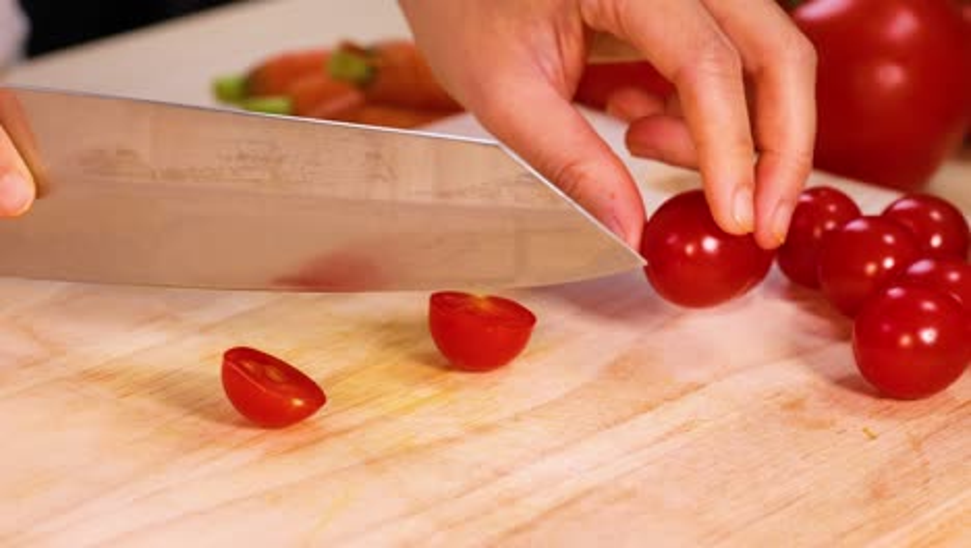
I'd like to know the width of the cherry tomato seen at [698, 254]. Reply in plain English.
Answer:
2.8 cm
